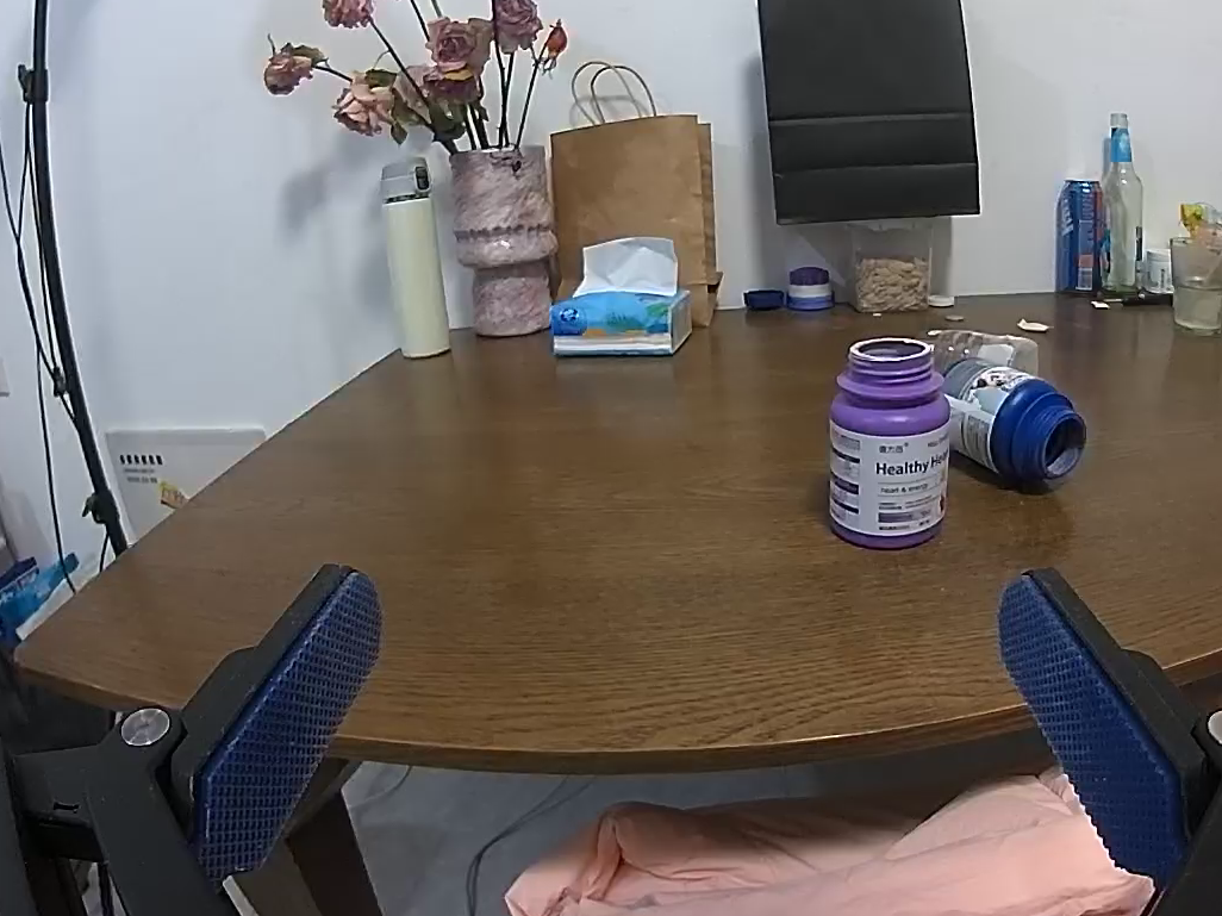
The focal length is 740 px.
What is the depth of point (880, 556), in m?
0.359
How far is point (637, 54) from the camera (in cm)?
93.3
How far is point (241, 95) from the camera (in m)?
0.950
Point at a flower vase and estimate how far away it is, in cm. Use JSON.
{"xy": [503, 204], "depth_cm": 87.5}
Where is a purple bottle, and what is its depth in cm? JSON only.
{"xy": [893, 409], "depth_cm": 35.2}
